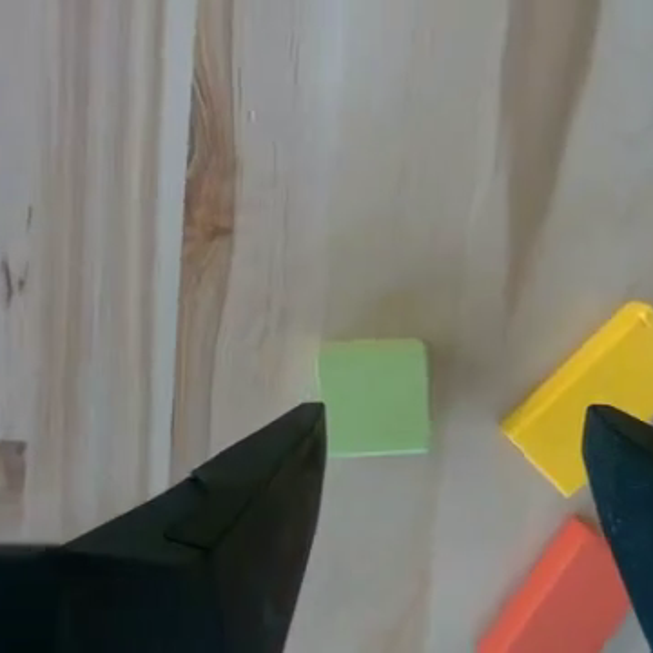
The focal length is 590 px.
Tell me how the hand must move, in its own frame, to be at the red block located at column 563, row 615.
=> 40 mm right, then 102 mm down, then 56 mm forward.
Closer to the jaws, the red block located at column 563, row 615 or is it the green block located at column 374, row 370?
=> The green block.
